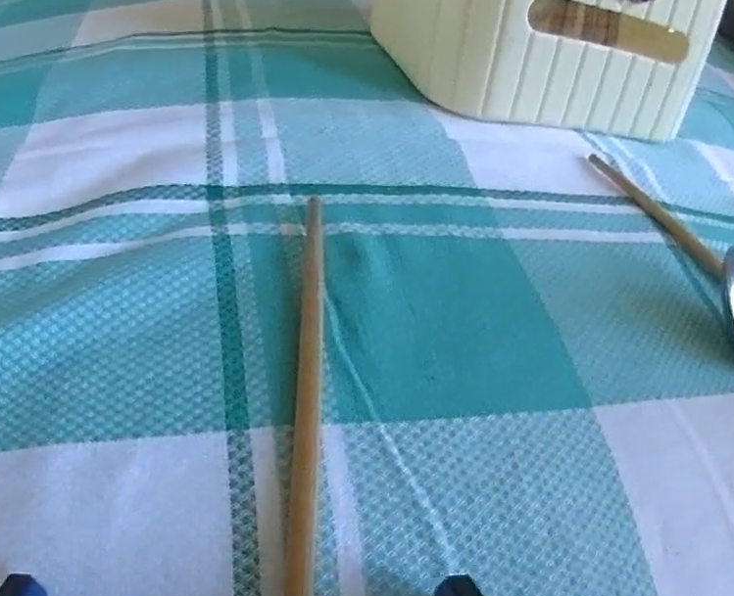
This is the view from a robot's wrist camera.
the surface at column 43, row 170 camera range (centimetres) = 20
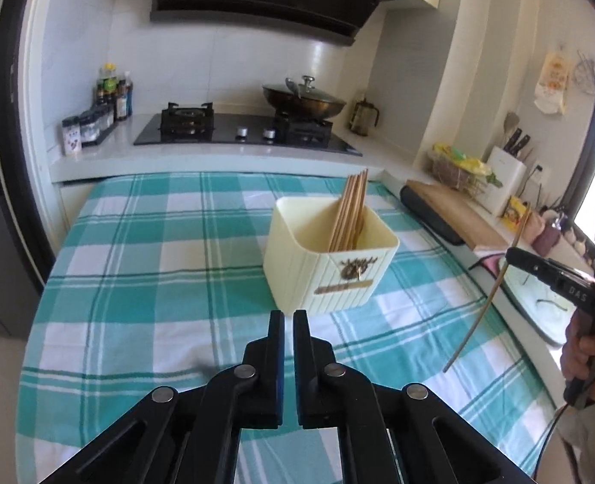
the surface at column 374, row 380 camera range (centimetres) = 31
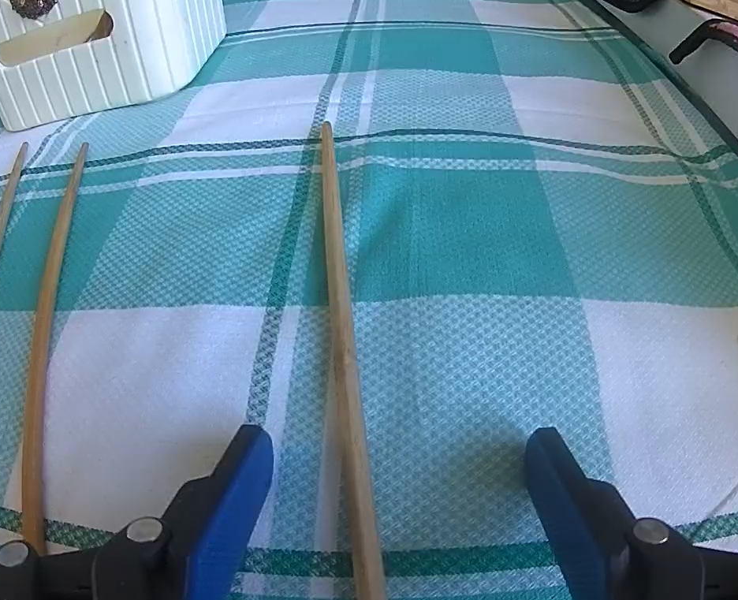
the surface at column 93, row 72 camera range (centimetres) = 23
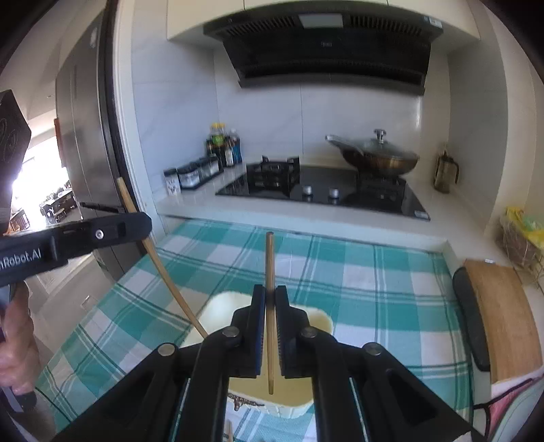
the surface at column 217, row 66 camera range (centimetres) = 87
